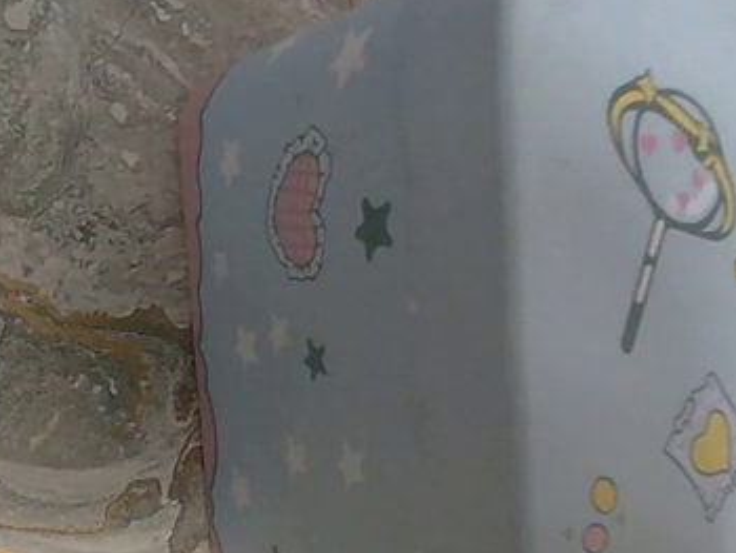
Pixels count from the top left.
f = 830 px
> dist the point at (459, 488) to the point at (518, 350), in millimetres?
16 millimetres
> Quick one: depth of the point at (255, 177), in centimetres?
10.9 centimetres
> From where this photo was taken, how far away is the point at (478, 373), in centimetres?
7.5 centimetres
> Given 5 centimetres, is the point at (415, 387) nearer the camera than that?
No
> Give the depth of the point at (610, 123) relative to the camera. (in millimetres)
77 millimetres
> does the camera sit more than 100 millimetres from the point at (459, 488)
No
